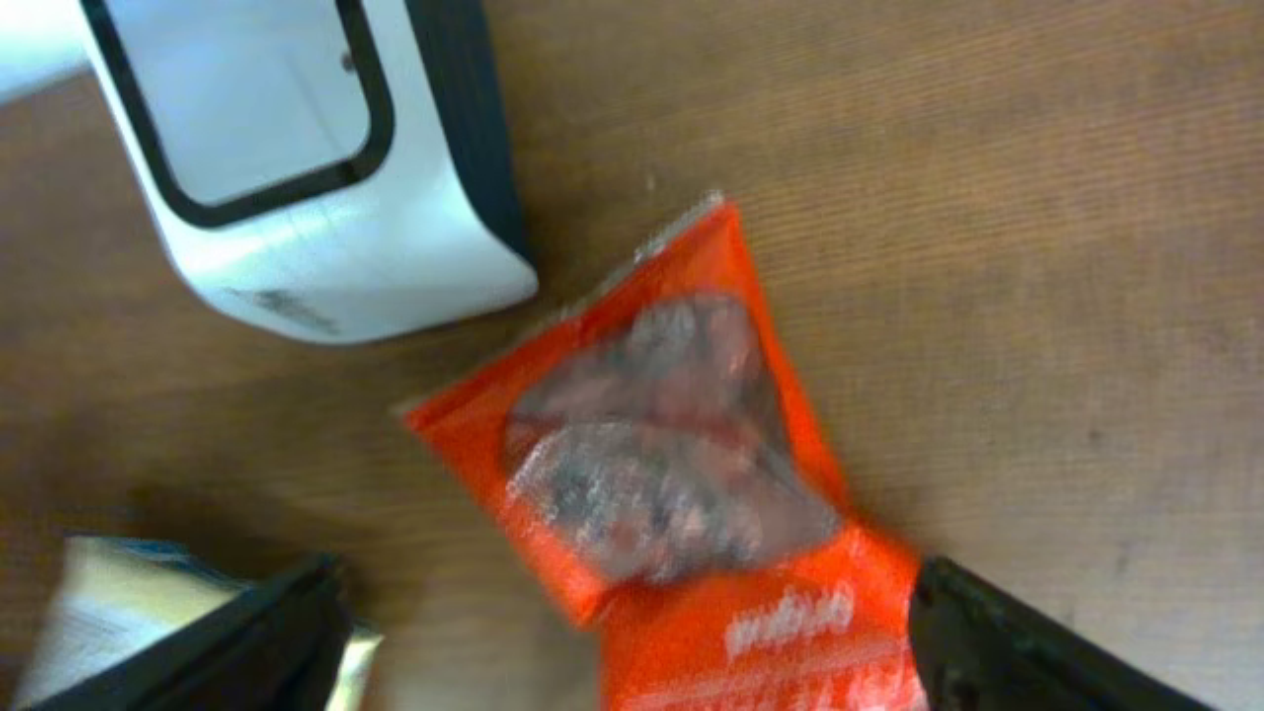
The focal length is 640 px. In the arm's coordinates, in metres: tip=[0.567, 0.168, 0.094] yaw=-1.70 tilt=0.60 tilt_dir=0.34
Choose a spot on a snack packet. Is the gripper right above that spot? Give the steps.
Snack packet: pixel (638, 520)
Spot straight below the gripper: (713, 514)
Offset right in the picture ≈ -0.020 m
Offset up in the picture ≈ -0.003 m
Picture right, in the arm's axes = (cos(yaw), sin(yaw)) = (cos(-1.70), sin(-1.70)) = (-0.129, -0.992)
Picture up, in the arm's axes = (-sin(yaw), cos(yaw)) = (0.992, -0.129)
Move = offset right × picture right + offset up × picture up = -0.020 × (-0.129, -0.992) + (-0.003) × (0.992, -0.129) = (0.000, 0.020) m
Target = tip + move = (0.567, 0.168) + (0.000, 0.020) = (0.567, 0.188) m
Length of the move = √(0.000² + 0.020²) = 0.02000 m
Lined up (within 0.02 m)? 0.02000 ≥ 0.02, so no
